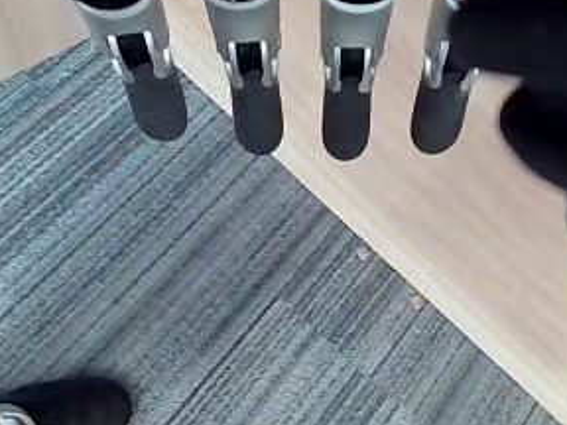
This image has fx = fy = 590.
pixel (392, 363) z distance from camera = 636 millimeters.
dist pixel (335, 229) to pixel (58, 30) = 329 millimeters.
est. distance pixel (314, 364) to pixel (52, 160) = 331 millimeters.
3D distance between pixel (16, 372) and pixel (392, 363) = 369 millimeters.
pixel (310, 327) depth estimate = 627 millimeters.
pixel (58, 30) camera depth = 565 millimeters.
